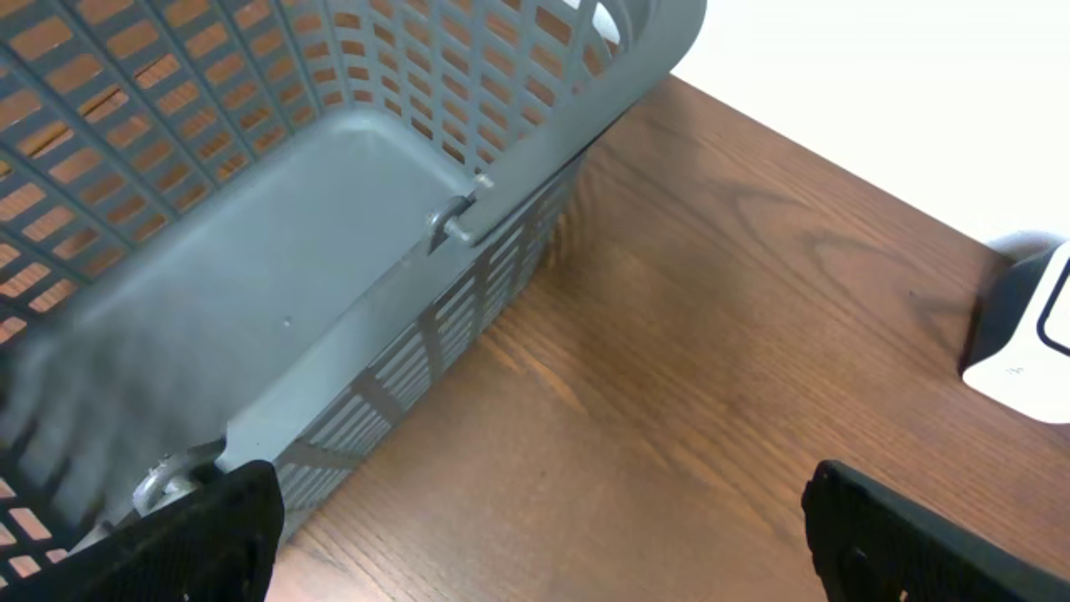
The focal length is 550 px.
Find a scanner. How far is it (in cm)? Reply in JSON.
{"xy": [1024, 326], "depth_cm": 41.0}
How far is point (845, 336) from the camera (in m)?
0.466
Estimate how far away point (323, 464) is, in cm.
26.3
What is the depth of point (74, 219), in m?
0.348
